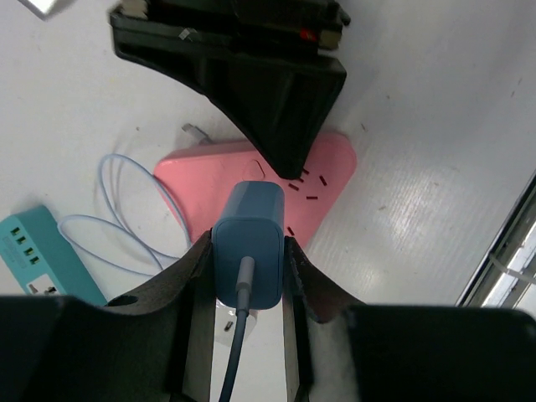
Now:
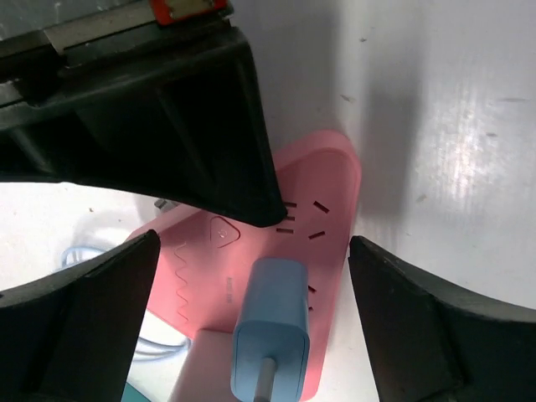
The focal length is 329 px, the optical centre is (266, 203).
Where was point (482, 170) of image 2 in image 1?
[424, 203]
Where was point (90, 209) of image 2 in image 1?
[137, 128]
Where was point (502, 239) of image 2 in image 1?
[418, 250]
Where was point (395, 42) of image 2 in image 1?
[405, 107]
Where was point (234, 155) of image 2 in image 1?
[301, 133]
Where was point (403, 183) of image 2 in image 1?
[375, 194]
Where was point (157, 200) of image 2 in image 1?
[199, 142]
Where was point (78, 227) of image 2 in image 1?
[119, 138]
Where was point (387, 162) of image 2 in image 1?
[371, 177]
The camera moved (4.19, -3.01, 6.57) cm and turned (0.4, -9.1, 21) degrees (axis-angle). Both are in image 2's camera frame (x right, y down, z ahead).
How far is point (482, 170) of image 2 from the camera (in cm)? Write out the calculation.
Same point in image 1: (424, 203)
Lens distortion: small
Without the rotation = (424, 203) rotated by (-0.4, 9.1, -21) degrees = (481, 133)
Shift in y = 133 - 170 = -37 px
Pixels from centre = 133 - 203 = -70 px
Depth = (focal length * move down - pixels from centre * move ahead) / shift = (329 * (-3.01) - (-70) * 6.57) / (-37) = (-990.29 - (-459.9)) / (-37) = -530.39 / (-37) = 14.3 cm
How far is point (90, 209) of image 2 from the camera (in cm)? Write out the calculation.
Same point in image 1: (137, 128)
Lens distortion: small
Without the rotation = (137, 128) rotated by (-0.4, 9.1, -21) degrees = (177, 174)
Shift in x = 177 - 90 = 87 px
Pixels from centre = 177 - 266 = -89 px
Depth = (focal length * move right - pixels from centre * move ahead) / shift = (329 * 4.19 - (-89) * 6.57) / 87 = (1378.51 - (-584.73)) / 87 = 1963.24 / 87 = 22.6 cm
